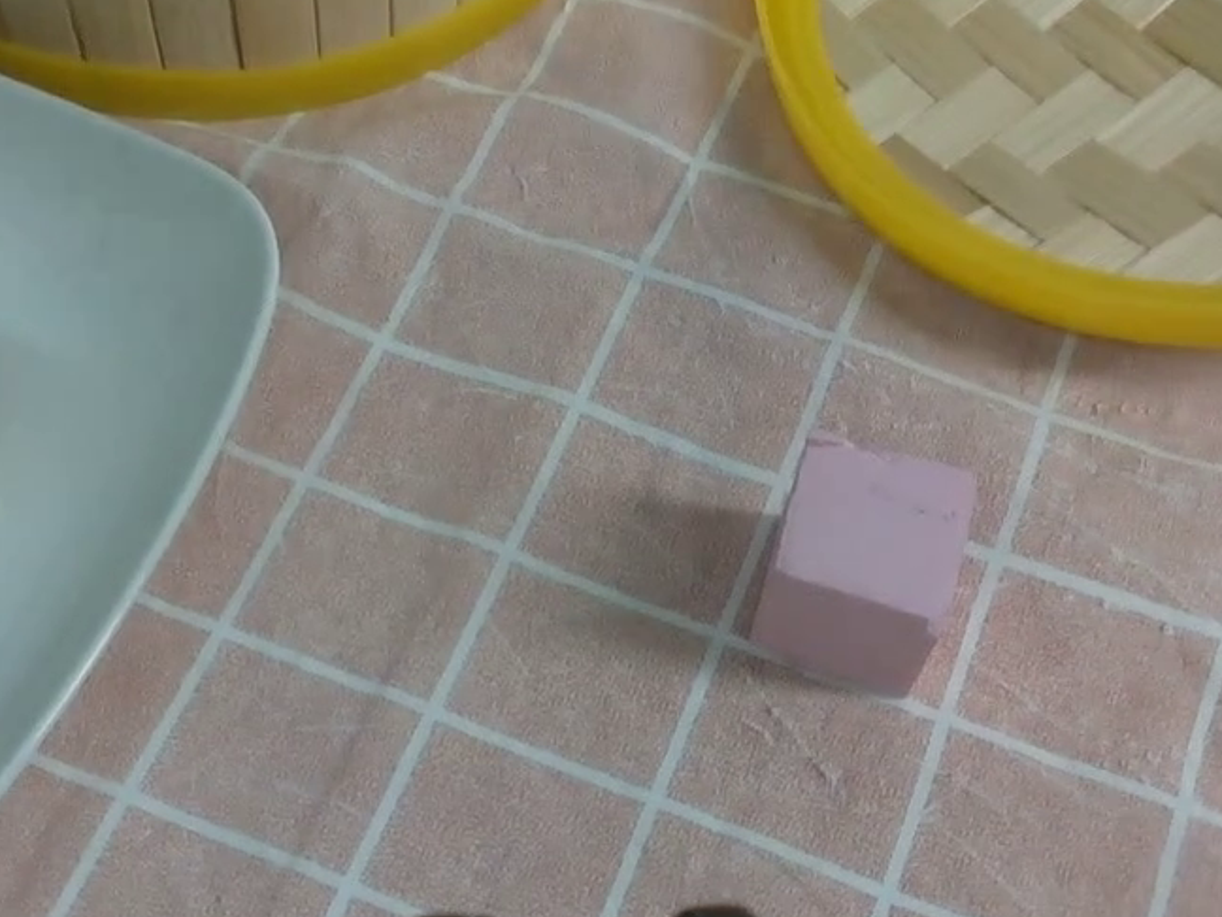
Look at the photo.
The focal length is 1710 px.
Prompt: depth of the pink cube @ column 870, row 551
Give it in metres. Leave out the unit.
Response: 0.323

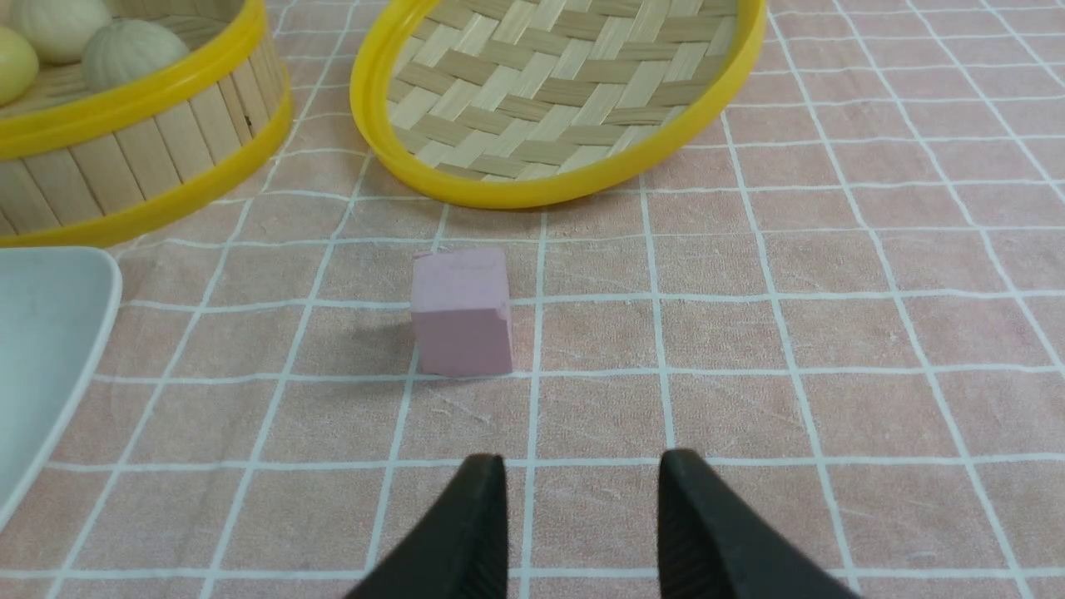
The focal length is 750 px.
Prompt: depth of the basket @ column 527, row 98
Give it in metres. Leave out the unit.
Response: 0.413

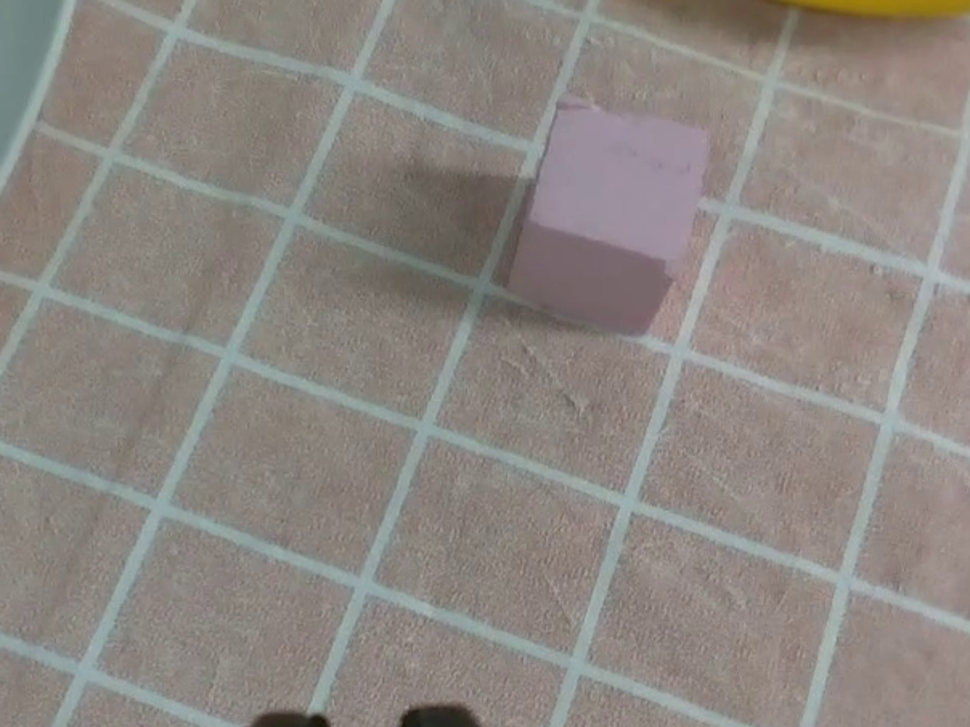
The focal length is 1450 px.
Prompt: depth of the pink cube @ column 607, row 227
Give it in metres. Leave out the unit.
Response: 0.308

